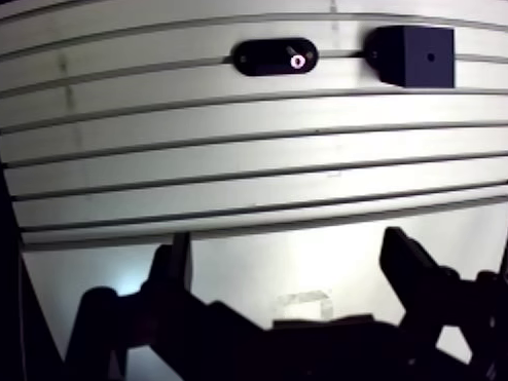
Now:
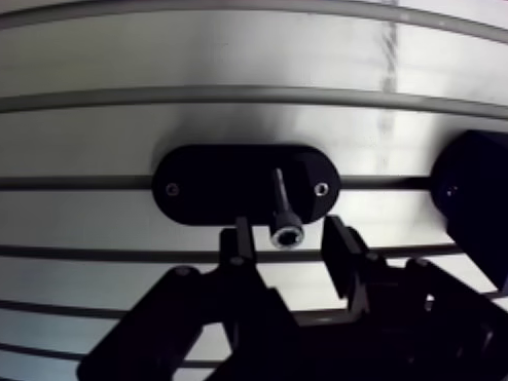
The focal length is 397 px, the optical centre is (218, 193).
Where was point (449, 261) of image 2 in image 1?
[388, 96]
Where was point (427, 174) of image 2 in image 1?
[361, 48]
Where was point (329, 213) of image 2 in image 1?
[316, 67]
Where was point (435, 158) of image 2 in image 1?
[363, 41]
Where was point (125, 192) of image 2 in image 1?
[218, 66]
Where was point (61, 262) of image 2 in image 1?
[181, 110]
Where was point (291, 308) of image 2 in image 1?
[305, 128]
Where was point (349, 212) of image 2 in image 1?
[325, 69]
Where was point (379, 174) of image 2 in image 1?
[336, 49]
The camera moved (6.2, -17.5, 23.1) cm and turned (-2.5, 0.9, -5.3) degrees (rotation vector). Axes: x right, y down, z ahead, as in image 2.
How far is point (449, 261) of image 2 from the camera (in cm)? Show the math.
In image 1: (388, 96)
Lens distortion: too large to triangulate
Estimated depth ≈ 24.8 cm
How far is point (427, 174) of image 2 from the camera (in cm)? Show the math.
In image 1: (361, 48)
Lens distortion: too large to triangulate
Estimated depth ≈ 22.1 cm
